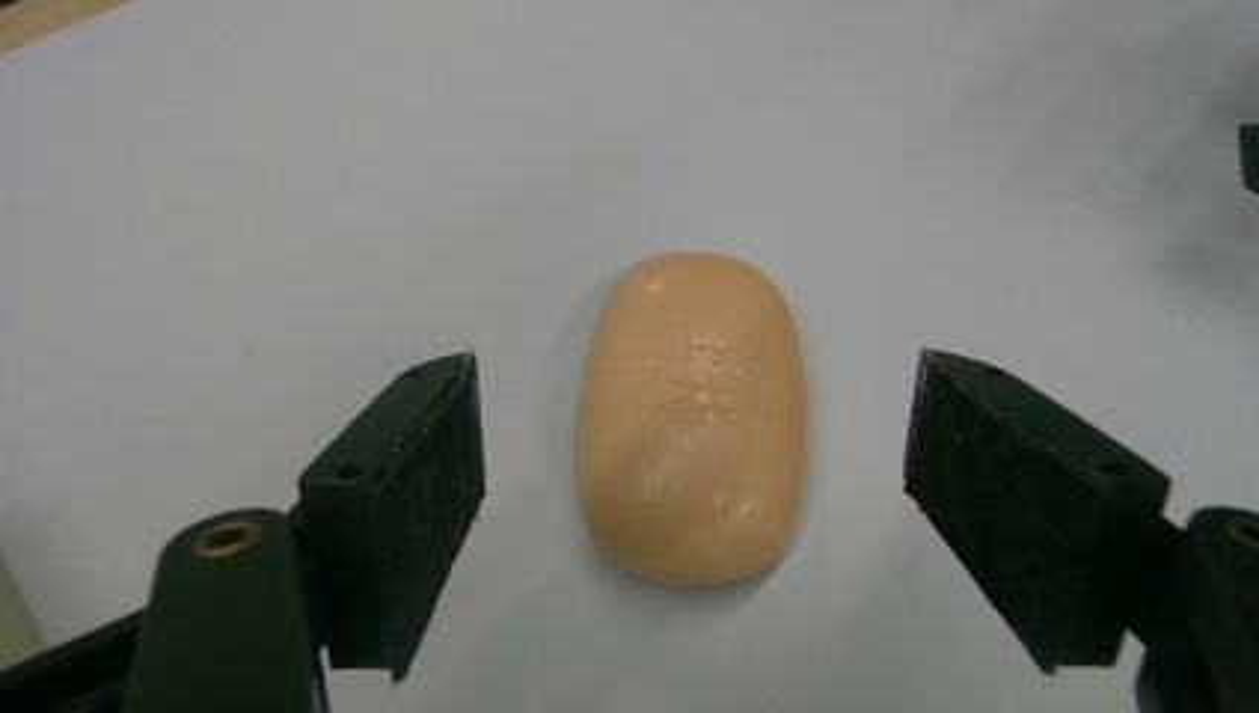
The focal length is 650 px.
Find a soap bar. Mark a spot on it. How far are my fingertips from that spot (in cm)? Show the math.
Where the fingertips would meet: at (684, 399), depth ≈ 11.4 cm
Soap bar: at (693, 378), depth ≈ 15.9 cm
Forward = object depth − fingertip depth = 15.9 − 11.4 = 4.5 cm
Right of the fingertips ≈ 0.6 cm
Down from the fingertips ≈ -0.2 cm
Total distance = √(forward² + right² + down²) = √(4.5² + 0.6² + (-0.2)²) = 4.5 cm
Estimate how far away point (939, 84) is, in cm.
24.6
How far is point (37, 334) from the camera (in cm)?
19.2
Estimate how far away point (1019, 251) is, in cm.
20.7
